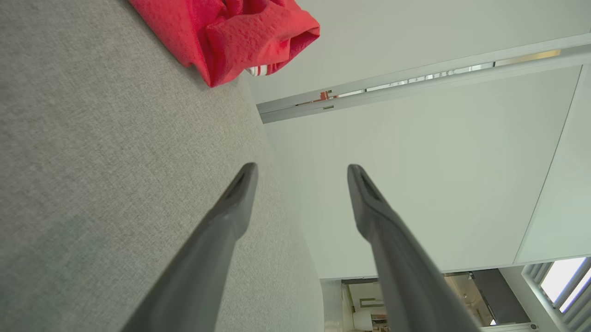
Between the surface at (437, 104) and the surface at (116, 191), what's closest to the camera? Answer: The surface at (116, 191).
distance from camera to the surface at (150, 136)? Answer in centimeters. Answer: 17.2 cm.
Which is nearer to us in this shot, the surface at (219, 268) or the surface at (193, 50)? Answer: The surface at (219, 268).
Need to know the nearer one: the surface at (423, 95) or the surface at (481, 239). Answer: The surface at (423, 95).
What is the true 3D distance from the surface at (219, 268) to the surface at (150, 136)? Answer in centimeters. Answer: 14.6 cm.
